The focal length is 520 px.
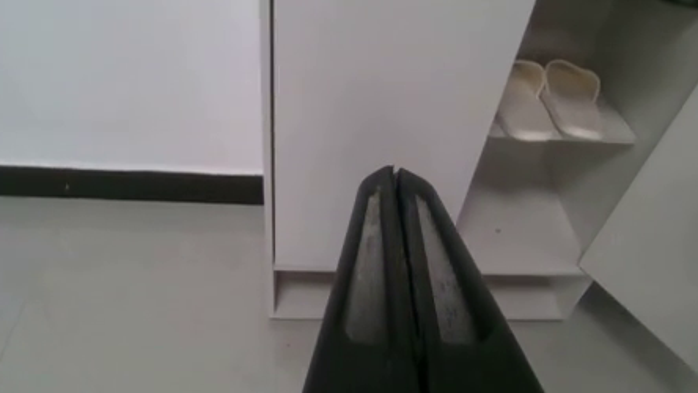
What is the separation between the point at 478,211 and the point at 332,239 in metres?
0.303

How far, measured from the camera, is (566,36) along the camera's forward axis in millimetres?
818

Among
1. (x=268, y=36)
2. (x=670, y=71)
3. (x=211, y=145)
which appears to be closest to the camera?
(x=268, y=36)

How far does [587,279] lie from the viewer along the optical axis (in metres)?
0.807

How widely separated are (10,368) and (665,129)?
0.949 metres

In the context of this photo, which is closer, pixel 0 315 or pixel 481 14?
pixel 481 14

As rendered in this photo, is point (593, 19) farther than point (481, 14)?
Yes

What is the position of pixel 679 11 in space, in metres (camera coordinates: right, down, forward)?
(0.407, -0.227, 0.630)

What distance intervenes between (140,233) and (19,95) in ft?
0.959

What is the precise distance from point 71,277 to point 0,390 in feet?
0.652

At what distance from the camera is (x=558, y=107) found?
0.709 metres

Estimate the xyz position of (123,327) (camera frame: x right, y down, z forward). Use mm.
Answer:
(-351, 204, 799)

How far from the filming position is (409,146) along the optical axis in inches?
23.15

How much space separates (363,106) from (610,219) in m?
0.416

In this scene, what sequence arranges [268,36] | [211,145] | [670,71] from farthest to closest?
[211,145]
[670,71]
[268,36]

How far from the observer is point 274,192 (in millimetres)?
615

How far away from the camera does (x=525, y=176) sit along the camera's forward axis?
0.939 m

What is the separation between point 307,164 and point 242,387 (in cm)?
37.2

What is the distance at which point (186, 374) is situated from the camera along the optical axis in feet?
2.479

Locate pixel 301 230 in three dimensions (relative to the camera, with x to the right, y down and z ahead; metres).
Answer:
(-0.062, 0.043, 0.668)

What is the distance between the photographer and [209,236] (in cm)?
94.0

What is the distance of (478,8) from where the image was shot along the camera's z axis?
0.479 m
